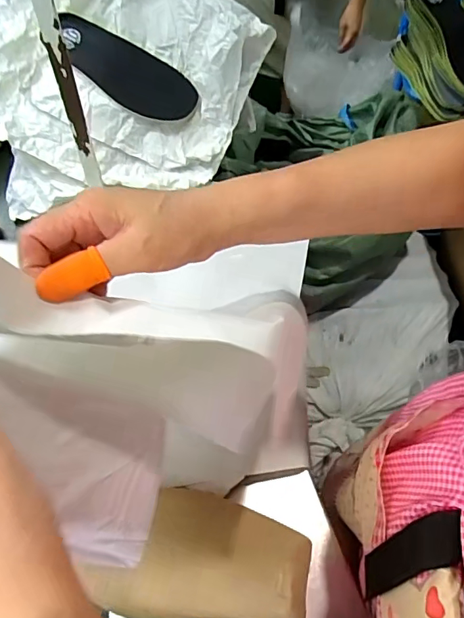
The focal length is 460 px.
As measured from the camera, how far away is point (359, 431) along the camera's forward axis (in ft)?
3.51

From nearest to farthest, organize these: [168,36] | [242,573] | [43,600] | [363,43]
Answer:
1. [43,600]
2. [242,573]
3. [168,36]
4. [363,43]

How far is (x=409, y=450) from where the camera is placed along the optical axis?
0.38m

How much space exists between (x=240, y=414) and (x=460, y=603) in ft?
0.66

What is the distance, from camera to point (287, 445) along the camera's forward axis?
19.71 inches

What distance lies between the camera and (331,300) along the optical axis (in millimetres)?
1135

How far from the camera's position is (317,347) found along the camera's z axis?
1.14m

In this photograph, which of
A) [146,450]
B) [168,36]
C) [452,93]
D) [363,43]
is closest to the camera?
[146,450]

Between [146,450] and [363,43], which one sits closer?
[146,450]

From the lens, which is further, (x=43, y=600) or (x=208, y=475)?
(x=208, y=475)

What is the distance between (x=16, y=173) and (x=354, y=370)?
846mm

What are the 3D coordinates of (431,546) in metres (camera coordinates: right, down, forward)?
(0.132, 0.156, 0.311)

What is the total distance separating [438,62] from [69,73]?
2.853 ft

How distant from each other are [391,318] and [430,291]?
126 millimetres

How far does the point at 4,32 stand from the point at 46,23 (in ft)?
1.18

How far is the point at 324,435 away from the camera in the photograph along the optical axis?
3.427ft

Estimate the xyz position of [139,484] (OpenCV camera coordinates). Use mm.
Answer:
(-58, 110, 295)

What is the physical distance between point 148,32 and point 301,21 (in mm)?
792

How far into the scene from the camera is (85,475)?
0.874ft

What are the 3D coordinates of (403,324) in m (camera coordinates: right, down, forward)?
(0.439, 0.040, 1.185)

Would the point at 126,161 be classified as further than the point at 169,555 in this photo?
Yes

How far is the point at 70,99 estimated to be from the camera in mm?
544

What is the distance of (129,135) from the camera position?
2.378 feet
